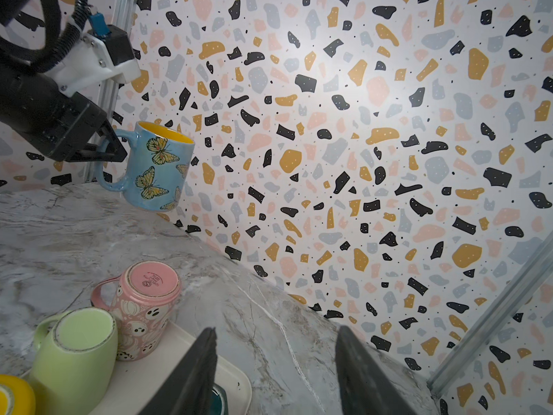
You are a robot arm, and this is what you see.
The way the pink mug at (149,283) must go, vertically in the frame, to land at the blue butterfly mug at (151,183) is up.
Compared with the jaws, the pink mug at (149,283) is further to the left in the image.
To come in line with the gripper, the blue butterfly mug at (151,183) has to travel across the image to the right.
